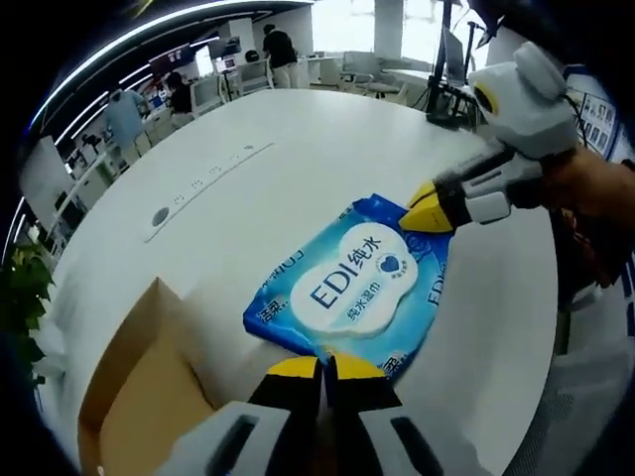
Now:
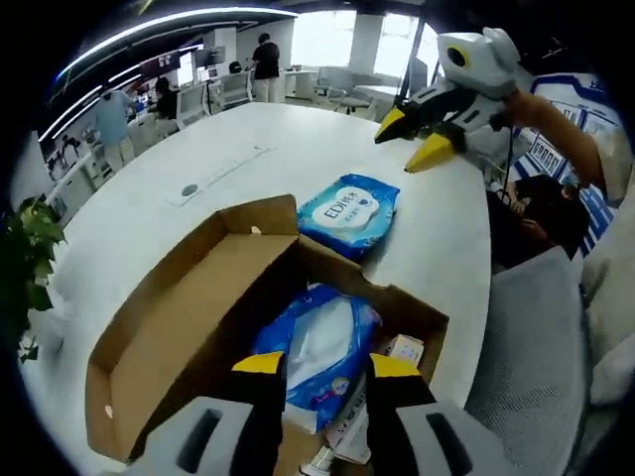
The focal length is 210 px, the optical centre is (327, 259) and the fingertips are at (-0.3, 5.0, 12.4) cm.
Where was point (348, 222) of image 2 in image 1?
[355, 321]
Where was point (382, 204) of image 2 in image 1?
[423, 268]
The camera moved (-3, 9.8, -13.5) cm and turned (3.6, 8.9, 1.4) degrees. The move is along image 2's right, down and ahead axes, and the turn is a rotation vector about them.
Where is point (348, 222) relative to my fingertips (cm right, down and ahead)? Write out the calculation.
Same point in image 1: (355, 321)
Lens distortion: small
Corrected for the turn = (355, 321) rotated by (-3.6, -8.9, -1.4) degrees = (324, 335)
Parallax in y = 335 − 222 = 113 px
Pixels from centre = 335 − 259 = 76 px
Depth = (focal length × move down − pixels from centre × move ahead) / parallax = (210 × 9.8 − 76 × (-13.5)) / 113 = (2058 − (-1026)) / 113 = 3084 / 113 = 27.3 cm
Right of the camera = (x − centre x) × depth / focal length = (348 − 327) × 27.3 / 210 = 2.7 cm
Down from the camera = (y − centre y) × depth / focal length = (222 − 259) × 27.3 / 210 = -4.8 cm
Offset = (right, down, depth) − fingertips = (2.7, -4.8, 27.3) − (-0.3, 5.0, 12.4) = (3.0, -9.8, 14.9) cm
Between the fingers? no
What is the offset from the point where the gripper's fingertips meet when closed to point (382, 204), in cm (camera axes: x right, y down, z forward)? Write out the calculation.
Same point in image 1: (423, 268)
Lens distortion: small
Corrected for the turn = (423, 268) rotated by (-3.6, -8.9, -1.4) degrees = (387, 279)
Parallax in y = 279 − 204 = 75 px
Pixels from centre = 279 − 259 = 20 px
Depth = (focal length × move down − pixels from centre × move ahead) / parallax = (210 × 9.8 − 20 × (-13.5)) / 75 = (2058 − (-270)) / 75 = 2328 / 75 = 31.0 cm
Right of the camera ≈ 8.6 cm
Down from the camera ≈ -8.5 cm
Offset = (right, down, depth) − fingertips = (8.6, -8.5, 31.0) − (-0.3, 5.0, 12.4) = (8.9, -13.5, 18.6) cm
Between the fingers? no
